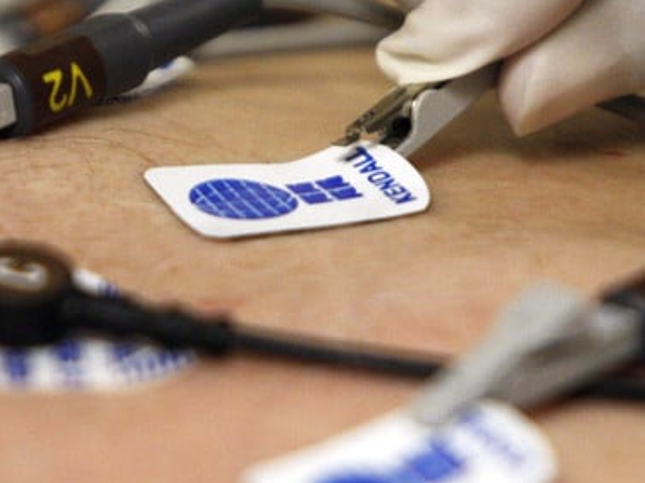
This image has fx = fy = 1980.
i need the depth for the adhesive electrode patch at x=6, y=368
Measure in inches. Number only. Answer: 8.2
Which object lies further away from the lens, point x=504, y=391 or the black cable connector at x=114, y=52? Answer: black cable connector at x=114, y=52
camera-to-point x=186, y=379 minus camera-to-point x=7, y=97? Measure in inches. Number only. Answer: -2.4
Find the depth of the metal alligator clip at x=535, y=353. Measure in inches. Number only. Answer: 7.9
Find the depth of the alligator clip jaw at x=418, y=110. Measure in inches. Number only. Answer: 11.0
